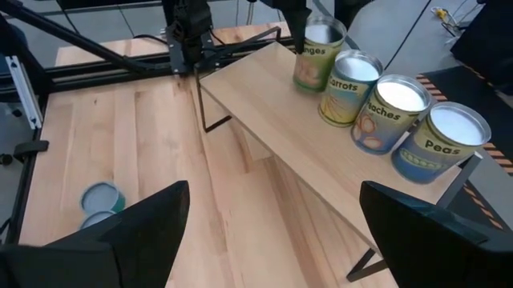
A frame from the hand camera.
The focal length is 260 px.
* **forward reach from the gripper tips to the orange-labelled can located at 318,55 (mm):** 309
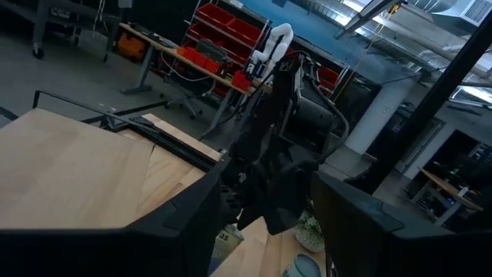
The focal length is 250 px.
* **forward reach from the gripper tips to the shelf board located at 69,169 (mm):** 198
